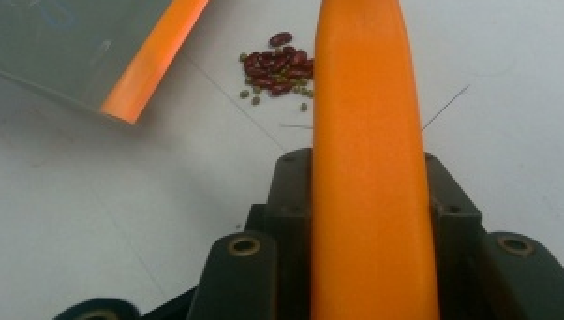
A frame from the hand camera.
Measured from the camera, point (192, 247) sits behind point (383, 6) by 0.100 m.
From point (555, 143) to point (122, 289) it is 0.248 m.
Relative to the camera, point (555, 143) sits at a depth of 0.231 m.
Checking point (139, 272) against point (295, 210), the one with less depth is point (295, 210).
